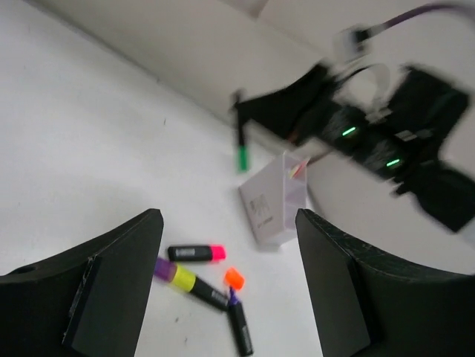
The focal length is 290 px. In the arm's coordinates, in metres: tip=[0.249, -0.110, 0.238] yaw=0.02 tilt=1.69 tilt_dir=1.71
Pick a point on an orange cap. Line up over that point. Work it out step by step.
Orange cap: pixel (233, 278)
Going straight down, the gripper lands at: (49, 339)
Error right in the picture ≈ 0.218 m
Error up in the picture ≈ 0.146 m
Picture right, in the arm's axes = (cos(yaw), sin(yaw)) = (cos(0.02), sin(0.02)) = (1.000, 0.020)
Picture up, in the arm's axes = (-sin(yaw), cos(yaw)) = (-0.020, 1.000)
Move = error right * picture right + error up * picture up = 0.218 * (1.000, 0.020) + 0.146 * (-0.020, 1.000) = (0.215, 0.150) m
Goal = tip + move = (0.249, -0.110) + (0.215, 0.150) = (0.464, 0.040) m
Length of the move = sqrt(0.215^2 + 0.150^2) = 0.262 m
Lined up before moving (within 0.02 m)? 0.262 >= 0.02, so no
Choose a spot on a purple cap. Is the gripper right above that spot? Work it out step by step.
Purple cap: pixel (165, 269)
Going straight down, the gripper lands at: (49, 339)
Error right in the picture ≈ 0.093 m
Error up in the picture ≈ 0.105 m
Picture right, in the arm's axes = (cos(yaw), sin(yaw)) = (cos(0.02), sin(0.02)) = (1.000, 0.020)
Picture up, in the arm's axes = (-sin(yaw), cos(yaw)) = (-0.020, 1.000)
Move = error right * picture right + error up * picture up = 0.093 * (1.000, 0.020) + 0.105 * (-0.020, 1.000) = (0.091, 0.107) m
Goal = tip + move = (0.249, -0.110) + (0.091, 0.107) = (0.340, -0.003) m
Length of the move = sqrt(0.091^2 + 0.107^2) = 0.140 m
Lined up (within 0.02 m)? 0.140 >= 0.02, so no
